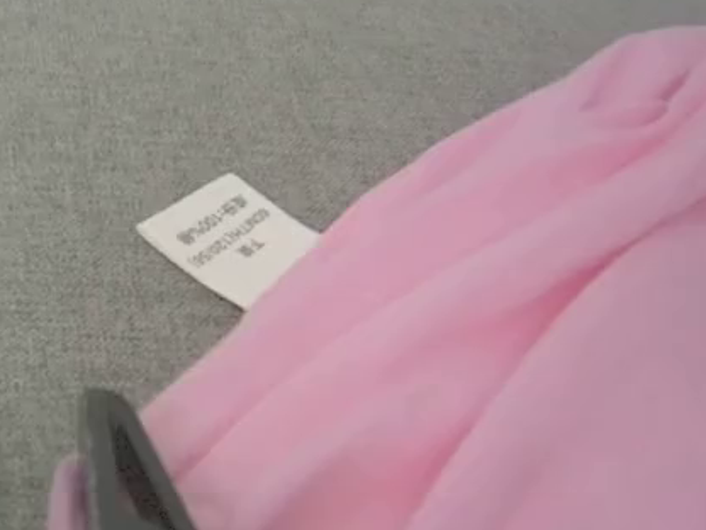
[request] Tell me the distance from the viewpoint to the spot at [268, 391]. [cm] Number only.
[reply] 11.6
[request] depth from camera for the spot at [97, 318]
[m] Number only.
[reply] 0.128
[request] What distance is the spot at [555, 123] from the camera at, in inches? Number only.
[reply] 7.0
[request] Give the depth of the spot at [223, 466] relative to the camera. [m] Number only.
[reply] 0.106
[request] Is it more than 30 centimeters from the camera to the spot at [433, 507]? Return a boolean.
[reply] False
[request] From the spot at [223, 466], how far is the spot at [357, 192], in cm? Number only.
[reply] 7.7
